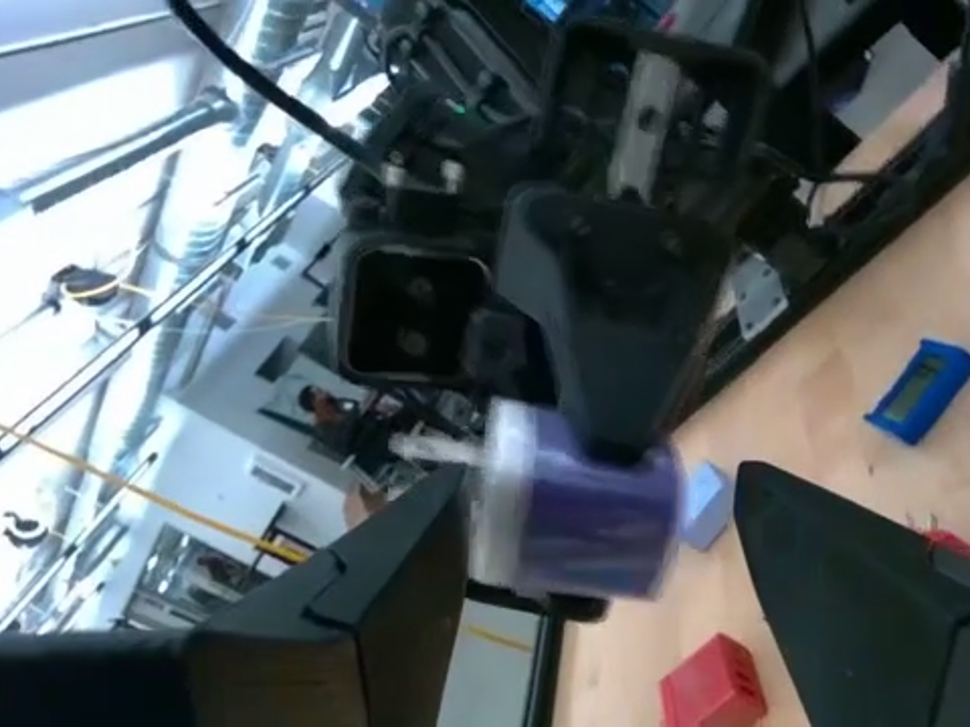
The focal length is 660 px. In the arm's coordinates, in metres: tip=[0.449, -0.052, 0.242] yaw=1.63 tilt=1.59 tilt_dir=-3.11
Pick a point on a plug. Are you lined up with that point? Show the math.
Plug: at (583, 513)
Going straight down, the gripper lands at: (626, 502)
Error right in the picture ≈ -0.007 m
Error up in the picture ≈ 0.002 m
Picture right, in the arm's axes = (cos(yaw), sin(yaw)) = (cos(1.63), sin(1.63)) = (-0.059, 0.998)
Picture up, in the arm's axes = (-sin(yaw), cos(yaw)) = (-0.998, -0.059)
Move = error right · picture right + error up · picture up = -0.007 · (-0.059, 0.998) + 0.002 · (-0.998, -0.059) = (-0.002, -0.007) m
New position = tip + move = (0.449, -0.052) + (-0.002, -0.007) = (0.447, -0.059) m
Distance to move = √((-0.002)² + (-0.007)²) = 0.007 m
Lined up (within 0.02 m)? 0.007 < 0.02, so yes
